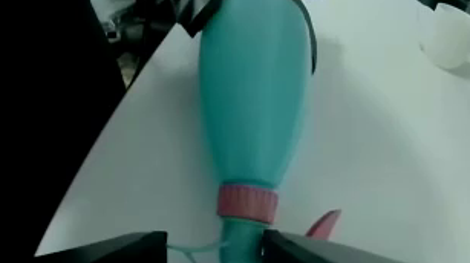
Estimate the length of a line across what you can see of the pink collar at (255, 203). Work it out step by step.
Real size ≈ 2.8 cm
Edges: (219, 198), (276, 207)
Apparent size = √((276 - 219)² + (207 - 198)²) = 58 px
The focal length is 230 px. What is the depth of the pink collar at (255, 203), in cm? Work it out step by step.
Depth = focal length · real size / apparent size = 230 · 2.8 / 58 = 11.1 cm
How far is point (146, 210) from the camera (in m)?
0.158
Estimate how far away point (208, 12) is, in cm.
13.7
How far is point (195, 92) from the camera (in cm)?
24.3
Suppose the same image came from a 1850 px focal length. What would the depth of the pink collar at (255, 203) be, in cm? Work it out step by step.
Depth = focal length · real size / apparent size = 1850 · 2.8 / 58 = 89.3 cm
